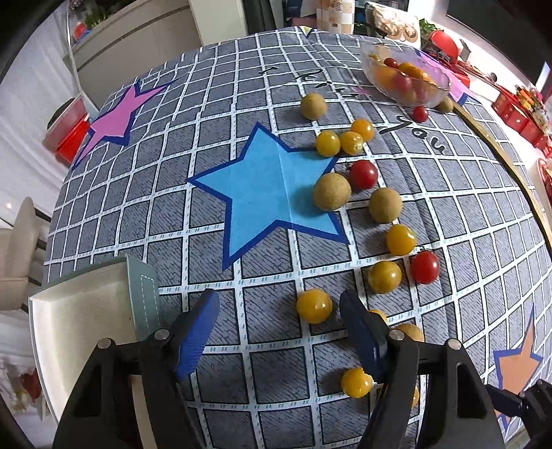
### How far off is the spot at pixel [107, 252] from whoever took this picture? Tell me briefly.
I'd estimate 0.153 meters.

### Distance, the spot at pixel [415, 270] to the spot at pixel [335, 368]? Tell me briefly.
Close to 0.081 meters.

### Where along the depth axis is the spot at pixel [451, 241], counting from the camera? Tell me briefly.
The depth is 0.130 meters.

